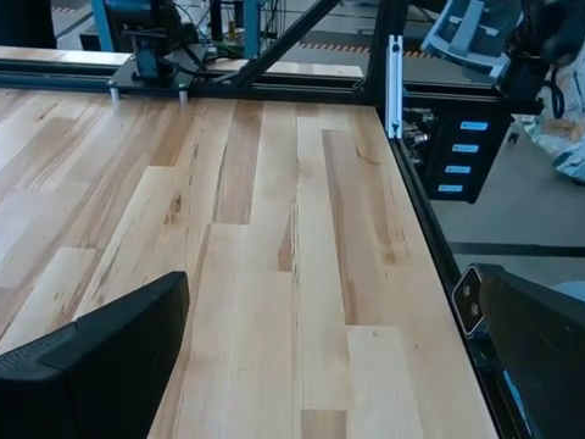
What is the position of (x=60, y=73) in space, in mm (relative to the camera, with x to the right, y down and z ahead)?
(-390, -244, 665)

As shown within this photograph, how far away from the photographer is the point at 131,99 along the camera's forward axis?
0.630 m

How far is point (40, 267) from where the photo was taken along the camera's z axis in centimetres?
35.6

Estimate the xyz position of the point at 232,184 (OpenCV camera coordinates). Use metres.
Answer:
(-0.071, -0.041, 0.469)

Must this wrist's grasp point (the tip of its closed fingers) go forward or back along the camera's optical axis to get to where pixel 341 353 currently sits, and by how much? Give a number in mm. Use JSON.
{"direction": "forward", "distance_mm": 197}

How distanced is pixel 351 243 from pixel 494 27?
7.417ft

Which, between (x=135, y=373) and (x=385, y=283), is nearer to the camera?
(x=135, y=373)

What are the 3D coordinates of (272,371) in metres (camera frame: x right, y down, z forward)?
(-0.015, 0.113, 0.292)

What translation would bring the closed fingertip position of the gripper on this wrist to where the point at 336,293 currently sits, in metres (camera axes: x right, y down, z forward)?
(0.028, 0.046, 0.243)

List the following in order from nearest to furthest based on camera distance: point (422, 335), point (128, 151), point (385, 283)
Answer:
1. point (422, 335)
2. point (385, 283)
3. point (128, 151)

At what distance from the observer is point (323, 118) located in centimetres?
61.6

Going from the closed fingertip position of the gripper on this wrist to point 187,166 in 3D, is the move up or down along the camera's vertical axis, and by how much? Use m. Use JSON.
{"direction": "up", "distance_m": 0.086}

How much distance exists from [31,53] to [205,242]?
61.7cm

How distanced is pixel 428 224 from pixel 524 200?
1888mm

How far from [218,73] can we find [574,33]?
0.545m

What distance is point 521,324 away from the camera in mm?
88

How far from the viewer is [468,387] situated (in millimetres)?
289

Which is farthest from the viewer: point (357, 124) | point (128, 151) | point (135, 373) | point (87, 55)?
point (87, 55)

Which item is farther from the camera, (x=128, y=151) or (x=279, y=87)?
(x=279, y=87)

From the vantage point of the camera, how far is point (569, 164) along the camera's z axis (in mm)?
2123

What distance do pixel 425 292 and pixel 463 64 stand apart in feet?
7.778

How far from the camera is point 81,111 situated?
23.29 inches

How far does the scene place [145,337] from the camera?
8.3cm

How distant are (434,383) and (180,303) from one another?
253 millimetres

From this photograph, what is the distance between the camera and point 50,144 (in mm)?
515

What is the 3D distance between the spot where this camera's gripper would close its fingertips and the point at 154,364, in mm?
49

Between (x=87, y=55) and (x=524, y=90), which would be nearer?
(x=524, y=90)
